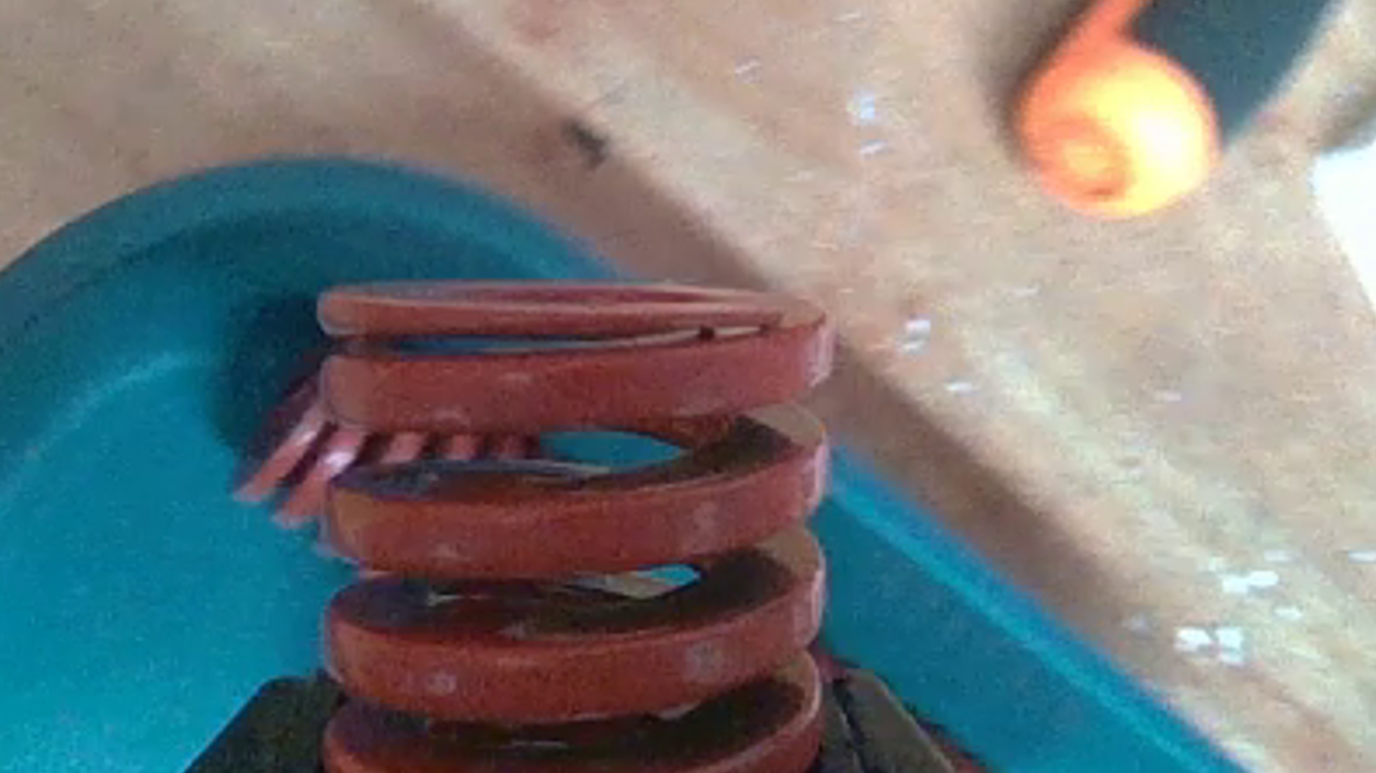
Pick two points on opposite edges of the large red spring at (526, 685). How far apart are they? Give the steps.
Real size ≈ 2.8 cm
Edges: (343, 685), (820, 685)
Apparent size = 820 - 343 = 477 px
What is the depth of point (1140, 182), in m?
0.243
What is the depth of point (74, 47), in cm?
19.9
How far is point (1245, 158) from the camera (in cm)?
29.7
